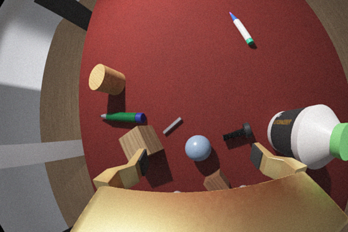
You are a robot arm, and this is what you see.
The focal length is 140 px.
Tell the distance of the fingers tips to the cube seen at (140,141).
a) 11.2 centimeters b) 5.8 centimeters
a
State the lateral offset of the driver bit with respect to the gripper tips.
a) 3.7 centimeters right b) 3.7 centimeters left
b
distance from camera to the ball?
a) 18.0 centimeters b) 36.3 centimeters
a
How far off is the driver bit from whoever took this picture?
a) 10.8 centimeters b) 5.2 centimeters c) 22.6 centimeters d) 2.5 centimeters
c
